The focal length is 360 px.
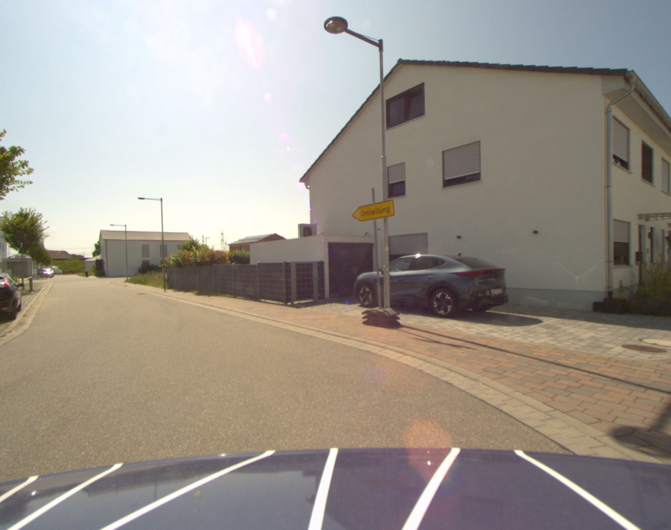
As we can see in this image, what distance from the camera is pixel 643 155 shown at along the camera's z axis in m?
12.0

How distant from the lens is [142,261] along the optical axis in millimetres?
60946

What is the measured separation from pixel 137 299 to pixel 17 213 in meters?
13.3

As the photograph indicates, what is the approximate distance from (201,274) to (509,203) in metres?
15.5

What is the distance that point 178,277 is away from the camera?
78.0ft

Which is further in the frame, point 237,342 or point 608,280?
point 608,280

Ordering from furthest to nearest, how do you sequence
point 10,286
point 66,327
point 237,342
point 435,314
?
point 10,286
point 66,327
point 435,314
point 237,342

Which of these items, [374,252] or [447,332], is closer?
[447,332]

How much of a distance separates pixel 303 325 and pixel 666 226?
1550 cm

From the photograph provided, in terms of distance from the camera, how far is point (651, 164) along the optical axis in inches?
520

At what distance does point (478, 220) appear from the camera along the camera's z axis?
1186 centimetres

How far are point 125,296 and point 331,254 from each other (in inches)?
527

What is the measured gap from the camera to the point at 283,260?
15.6m

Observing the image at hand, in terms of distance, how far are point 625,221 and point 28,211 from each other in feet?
105

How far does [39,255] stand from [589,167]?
6574cm

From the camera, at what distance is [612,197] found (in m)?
9.72

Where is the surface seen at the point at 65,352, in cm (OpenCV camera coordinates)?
(-555, 180, 735)

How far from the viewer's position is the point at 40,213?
24667mm

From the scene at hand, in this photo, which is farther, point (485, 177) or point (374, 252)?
point (374, 252)

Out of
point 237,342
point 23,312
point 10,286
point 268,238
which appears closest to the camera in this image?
point 237,342

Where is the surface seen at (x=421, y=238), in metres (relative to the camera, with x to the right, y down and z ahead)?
(3.26, -1.01, 13.67)

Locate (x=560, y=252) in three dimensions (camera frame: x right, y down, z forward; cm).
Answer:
(622, -34, 1000)

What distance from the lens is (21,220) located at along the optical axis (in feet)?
76.2
